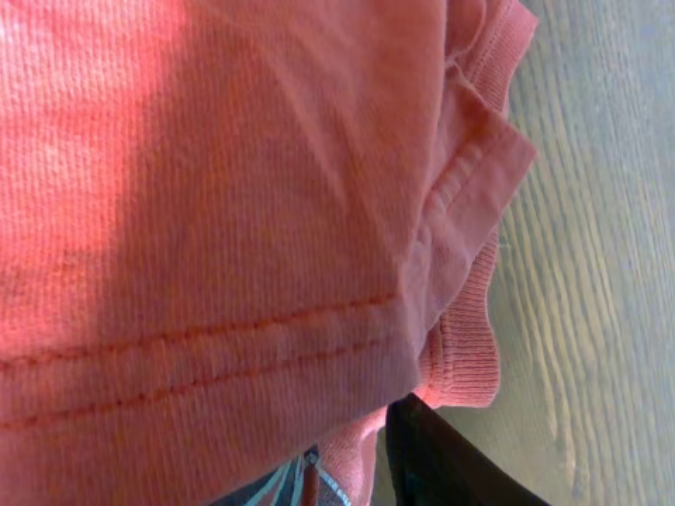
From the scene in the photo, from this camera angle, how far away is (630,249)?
34.1 centimetres

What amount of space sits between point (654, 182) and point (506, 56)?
165 millimetres

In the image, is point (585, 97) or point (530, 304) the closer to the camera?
point (585, 97)

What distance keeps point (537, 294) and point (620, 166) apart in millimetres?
100

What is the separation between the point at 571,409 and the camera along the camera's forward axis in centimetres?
36.1

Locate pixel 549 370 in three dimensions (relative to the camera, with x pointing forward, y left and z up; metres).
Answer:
(0.340, -0.151, -0.084)

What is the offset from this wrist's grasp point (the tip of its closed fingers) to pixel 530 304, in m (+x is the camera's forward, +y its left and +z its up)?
(0.222, -0.137, 0.000)

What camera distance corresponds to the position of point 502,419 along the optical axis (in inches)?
13.17

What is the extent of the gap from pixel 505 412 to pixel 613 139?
0.197 m

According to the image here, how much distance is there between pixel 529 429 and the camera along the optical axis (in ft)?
1.142

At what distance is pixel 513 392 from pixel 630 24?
0.808 feet

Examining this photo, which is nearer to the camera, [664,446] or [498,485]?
[498,485]

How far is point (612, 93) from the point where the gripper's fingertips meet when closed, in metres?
0.302

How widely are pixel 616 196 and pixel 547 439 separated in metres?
0.186

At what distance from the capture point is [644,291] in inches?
14.13

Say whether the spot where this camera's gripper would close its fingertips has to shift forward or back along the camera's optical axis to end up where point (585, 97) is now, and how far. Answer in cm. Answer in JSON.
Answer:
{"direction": "forward", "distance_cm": 19.6}

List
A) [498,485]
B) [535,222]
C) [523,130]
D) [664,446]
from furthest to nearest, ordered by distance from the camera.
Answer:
[664,446]
[535,222]
[523,130]
[498,485]

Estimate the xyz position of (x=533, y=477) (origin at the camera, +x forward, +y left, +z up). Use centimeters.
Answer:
(36.5, -15.1, -17.4)

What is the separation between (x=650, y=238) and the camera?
1.135 ft

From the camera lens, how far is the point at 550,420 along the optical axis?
355 mm

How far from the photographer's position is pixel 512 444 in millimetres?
346

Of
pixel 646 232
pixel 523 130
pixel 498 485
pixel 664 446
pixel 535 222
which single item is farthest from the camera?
pixel 664 446

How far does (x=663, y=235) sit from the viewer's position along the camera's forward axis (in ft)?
1.149

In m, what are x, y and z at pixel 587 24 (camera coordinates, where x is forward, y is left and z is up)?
(0.278, -0.145, 0.133)

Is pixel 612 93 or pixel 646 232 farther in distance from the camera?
pixel 646 232

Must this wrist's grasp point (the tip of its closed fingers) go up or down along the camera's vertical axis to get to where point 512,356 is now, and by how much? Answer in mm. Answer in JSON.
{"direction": "down", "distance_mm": 37}

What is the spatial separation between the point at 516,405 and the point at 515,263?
10.9 centimetres
